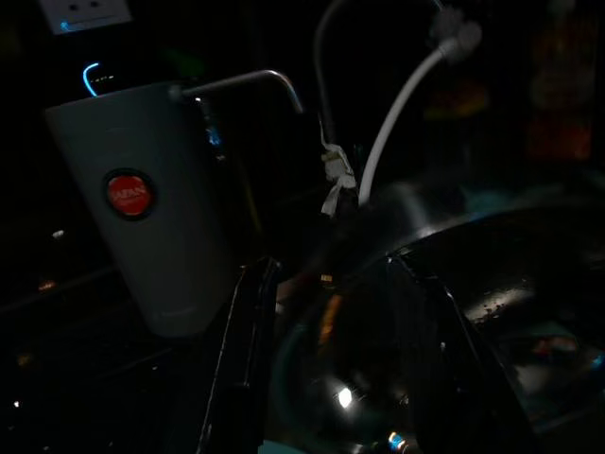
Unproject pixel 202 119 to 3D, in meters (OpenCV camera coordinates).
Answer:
(-0.112, -0.112, 0.410)

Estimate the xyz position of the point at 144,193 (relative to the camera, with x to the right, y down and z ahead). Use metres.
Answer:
(-0.143, -0.028, 0.334)

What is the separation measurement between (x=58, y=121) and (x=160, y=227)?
0.118 m

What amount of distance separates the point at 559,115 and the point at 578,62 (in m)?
0.073

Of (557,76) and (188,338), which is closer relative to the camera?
(188,338)

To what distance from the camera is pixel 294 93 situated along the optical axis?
1.040 ft

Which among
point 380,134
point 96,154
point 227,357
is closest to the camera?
point 227,357

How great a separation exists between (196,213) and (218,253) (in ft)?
0.173

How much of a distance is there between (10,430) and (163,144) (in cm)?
27.2

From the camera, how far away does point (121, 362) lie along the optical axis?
14.75 inches

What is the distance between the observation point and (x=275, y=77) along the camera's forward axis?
0.319 meters

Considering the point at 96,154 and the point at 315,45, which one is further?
the point at 315,45

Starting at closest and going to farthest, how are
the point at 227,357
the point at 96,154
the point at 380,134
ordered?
the point at 227,357 < the point at 96,154 < the point at 380,134

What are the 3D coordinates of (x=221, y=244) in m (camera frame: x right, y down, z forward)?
(-0.090, 0.020, 0.405)

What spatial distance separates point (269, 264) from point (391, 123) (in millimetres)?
363

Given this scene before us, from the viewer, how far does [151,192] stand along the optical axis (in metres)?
0.337

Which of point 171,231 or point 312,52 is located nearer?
point 171,231

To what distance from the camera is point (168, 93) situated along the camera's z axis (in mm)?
335

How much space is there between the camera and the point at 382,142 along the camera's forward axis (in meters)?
0.421

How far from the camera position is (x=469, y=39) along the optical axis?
1.439 feet

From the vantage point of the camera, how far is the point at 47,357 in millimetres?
411

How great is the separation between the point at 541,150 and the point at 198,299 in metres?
0.554

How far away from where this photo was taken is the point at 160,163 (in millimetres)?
336
